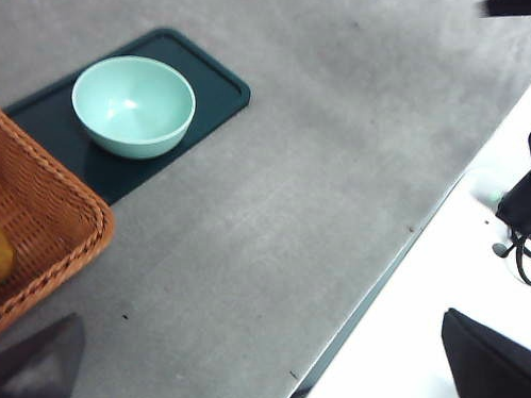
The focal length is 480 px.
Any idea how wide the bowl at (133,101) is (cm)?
12.0 centimeters
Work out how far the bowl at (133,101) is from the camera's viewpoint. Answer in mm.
555 millimeters
